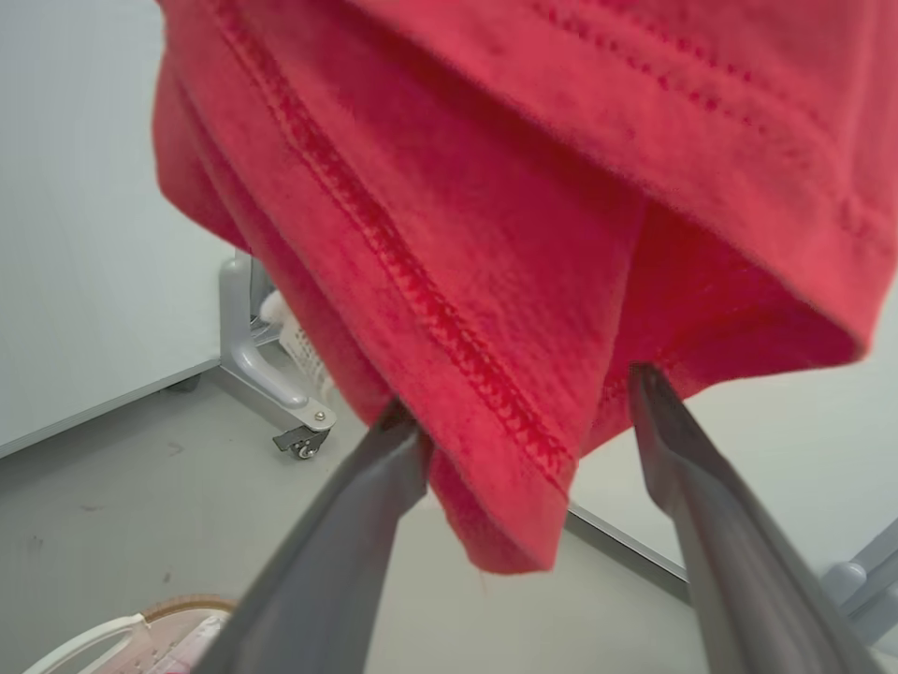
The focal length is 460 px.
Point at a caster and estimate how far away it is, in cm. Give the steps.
Position in the image: (300, 441)
Edges: (273, 439), (319, 444)
Apparent size = √((319 - 273)² + (444 - 439)²) = 46 px
True size ≈ 6.5 cm
Distance = focal length × true size / apparent size = 460 × 6.5 / 46 = 65.0 cm
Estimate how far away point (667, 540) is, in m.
0.677
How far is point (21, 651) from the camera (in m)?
0.409
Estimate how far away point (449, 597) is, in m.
0.611
